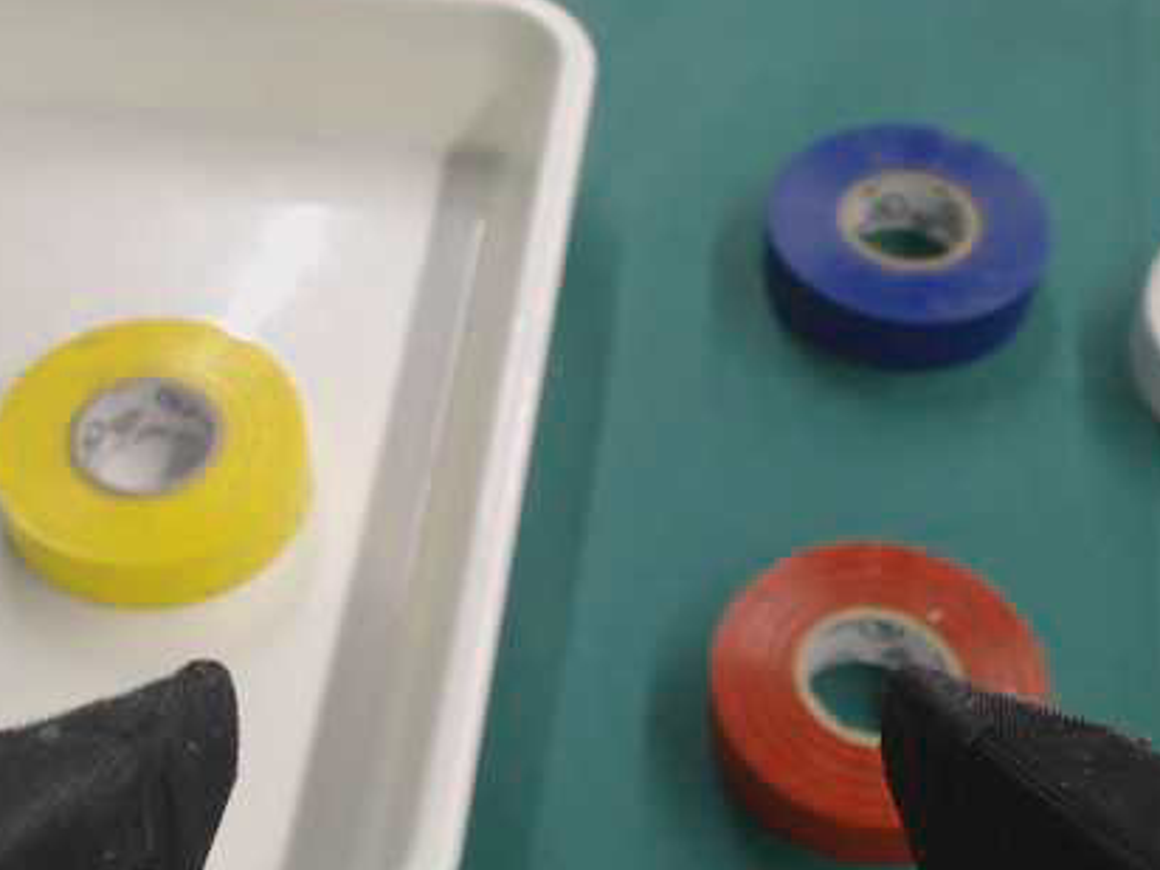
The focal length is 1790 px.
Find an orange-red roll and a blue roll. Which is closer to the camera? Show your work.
Orange-red roll: pixel (837, 603), depth ≈ 40.3 cm
Blue roll: pixel (908, 237), depth ≈ 48.8 cm
Comparison: 40.3 < 48.8
Closer to the camera: orange-red roll
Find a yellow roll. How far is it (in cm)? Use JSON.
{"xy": [150, 451], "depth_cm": 44.0}
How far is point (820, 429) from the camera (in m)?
0.456
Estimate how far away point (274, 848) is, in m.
0.389
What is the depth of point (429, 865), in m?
0.341
